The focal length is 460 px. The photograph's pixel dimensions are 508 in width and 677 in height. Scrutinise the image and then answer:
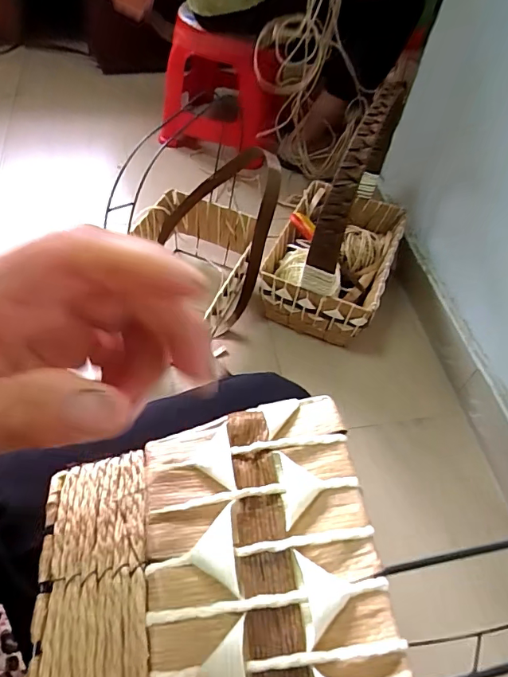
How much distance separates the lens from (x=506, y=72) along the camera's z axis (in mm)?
870

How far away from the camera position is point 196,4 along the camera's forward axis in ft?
3.41

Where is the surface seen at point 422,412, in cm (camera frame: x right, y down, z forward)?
(33.0, 14.6, 90.0)

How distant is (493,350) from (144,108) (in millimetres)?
1333

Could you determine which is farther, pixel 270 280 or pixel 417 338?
pixel 417 338

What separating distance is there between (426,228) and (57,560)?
1058mm

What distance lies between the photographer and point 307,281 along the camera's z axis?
824 millimetres

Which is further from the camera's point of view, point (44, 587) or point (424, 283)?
point (424, 283)

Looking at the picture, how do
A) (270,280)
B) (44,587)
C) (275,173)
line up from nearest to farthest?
(44,587) < (275,173) < (270,280)

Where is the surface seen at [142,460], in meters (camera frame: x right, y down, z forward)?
(-0.057, 0.062, 0.233)

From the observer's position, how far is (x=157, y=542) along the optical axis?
205mm

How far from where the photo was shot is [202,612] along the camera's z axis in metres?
0.19

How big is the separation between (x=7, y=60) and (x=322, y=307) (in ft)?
4.63

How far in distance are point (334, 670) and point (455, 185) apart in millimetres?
1041

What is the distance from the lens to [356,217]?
108.6 centimetres

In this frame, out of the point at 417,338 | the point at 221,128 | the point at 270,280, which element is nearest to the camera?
the point at 270,280

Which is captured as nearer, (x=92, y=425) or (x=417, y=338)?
(x=92, y=425)

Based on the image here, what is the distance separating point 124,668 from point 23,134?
1.86 metres

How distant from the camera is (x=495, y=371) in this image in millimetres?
859

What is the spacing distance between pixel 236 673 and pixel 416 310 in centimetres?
89.4

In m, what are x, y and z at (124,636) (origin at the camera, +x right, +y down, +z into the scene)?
(-0.052, 0.121, 0.186)

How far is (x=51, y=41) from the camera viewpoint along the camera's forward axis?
1503 millimetres

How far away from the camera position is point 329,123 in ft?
4.18
